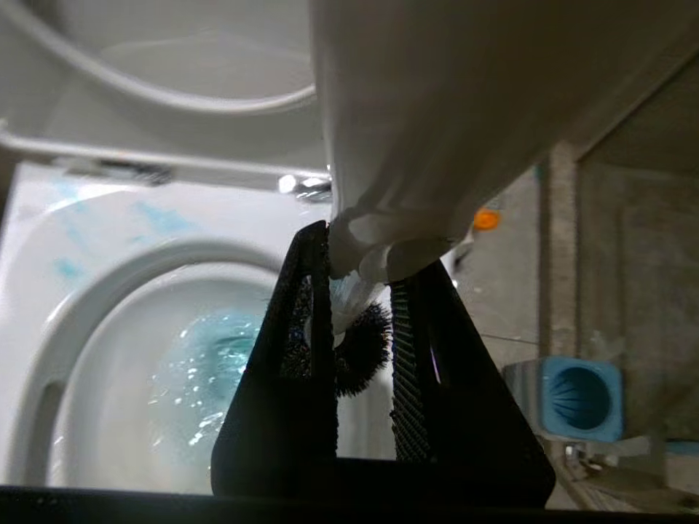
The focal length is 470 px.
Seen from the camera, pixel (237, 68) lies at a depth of 30 centimeters.
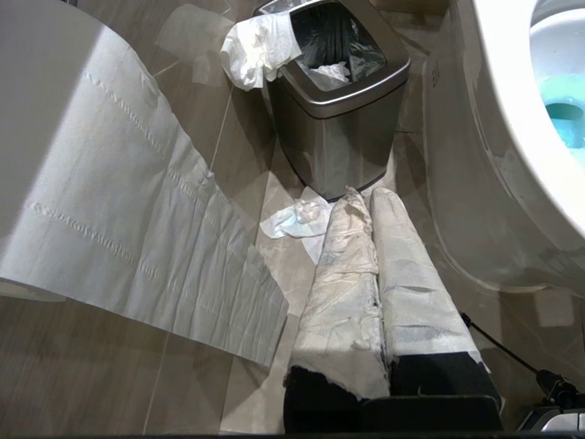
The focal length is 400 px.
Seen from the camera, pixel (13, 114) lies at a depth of 15 centimeters.
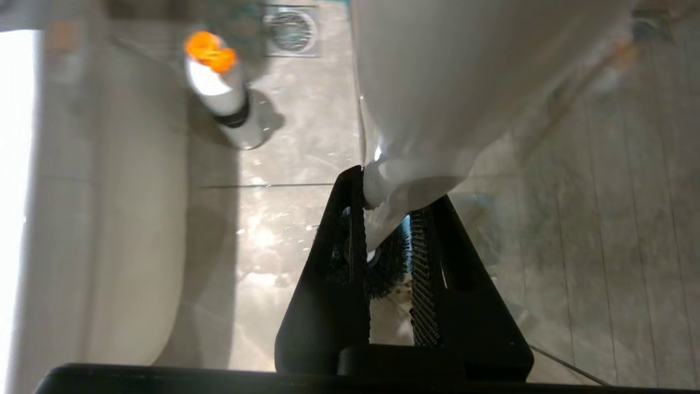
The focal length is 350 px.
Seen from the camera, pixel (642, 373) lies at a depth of 66 centimeters.
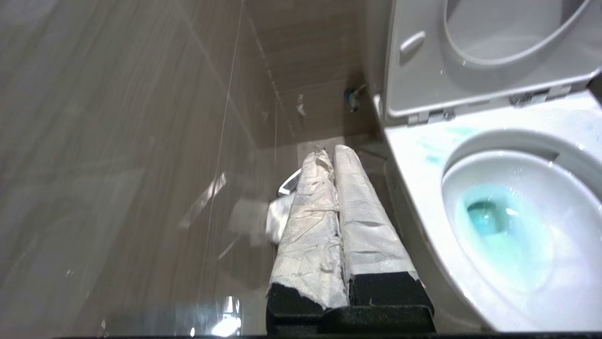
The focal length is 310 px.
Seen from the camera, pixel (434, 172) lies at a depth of 59 centimeters.
